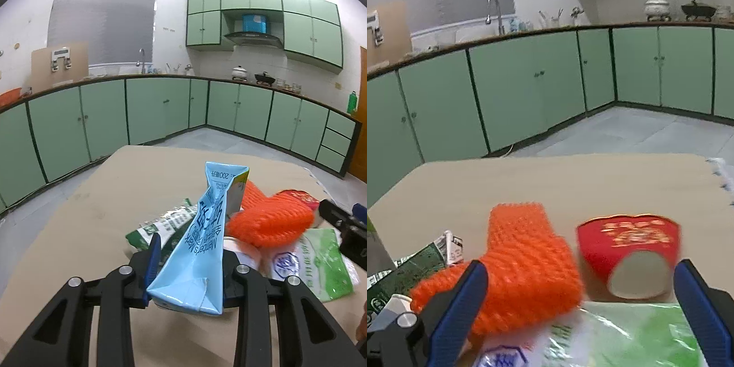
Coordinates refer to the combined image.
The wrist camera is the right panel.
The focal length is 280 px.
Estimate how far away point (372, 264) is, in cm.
14.0
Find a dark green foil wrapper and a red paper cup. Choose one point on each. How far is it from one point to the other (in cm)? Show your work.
Dark green foil wrapper: at (408, 277), depth ≈ 19.9 cm
Red paper cup: at (626, 254), depth ≈ 18.6 cm
Gap in the image plane ≈ 18.4 cm
Depth gap = 19.9 - 18.6 = 1.3 cm
Straight-line distance = sqrt(gap in the image plane^2 + depth gap^2) = sqrt(18.4^2 + 1.3^2) = 18.4 cm
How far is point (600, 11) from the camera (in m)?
2.61
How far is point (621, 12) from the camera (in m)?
2.48
